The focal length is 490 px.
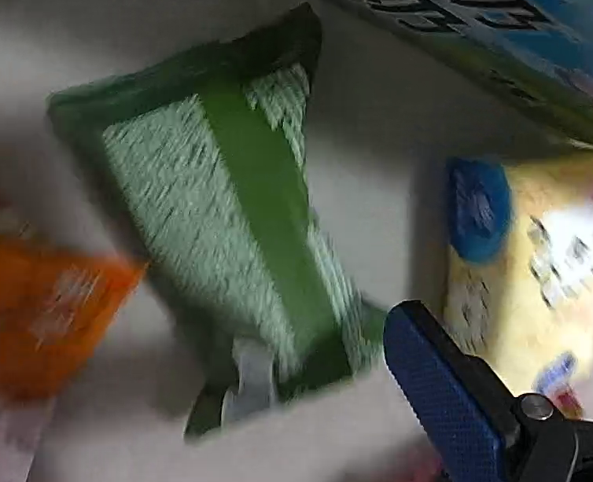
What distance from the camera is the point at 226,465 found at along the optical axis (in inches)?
7.02

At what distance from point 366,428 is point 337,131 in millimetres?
122

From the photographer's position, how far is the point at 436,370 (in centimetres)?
10.0

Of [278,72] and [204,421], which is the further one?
[204,421]

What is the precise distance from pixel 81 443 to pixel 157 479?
34 mm

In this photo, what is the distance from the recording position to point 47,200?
0.432 ft

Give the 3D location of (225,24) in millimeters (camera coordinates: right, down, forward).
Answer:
(-20, -64, 133)

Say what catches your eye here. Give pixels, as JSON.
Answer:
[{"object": "green pack", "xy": [222, 211]}]

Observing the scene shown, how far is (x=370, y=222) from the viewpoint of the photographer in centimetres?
16.7

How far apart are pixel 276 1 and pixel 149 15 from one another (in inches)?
1.57

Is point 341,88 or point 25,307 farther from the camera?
point 341,88

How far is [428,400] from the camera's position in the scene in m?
0.104

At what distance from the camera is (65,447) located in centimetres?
15.5

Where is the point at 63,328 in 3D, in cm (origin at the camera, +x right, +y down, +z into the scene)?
(-6.8, 2.8, 13.2)

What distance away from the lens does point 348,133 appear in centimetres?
15.6

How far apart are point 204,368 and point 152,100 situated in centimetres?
9.0

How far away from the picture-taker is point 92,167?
0.130 m
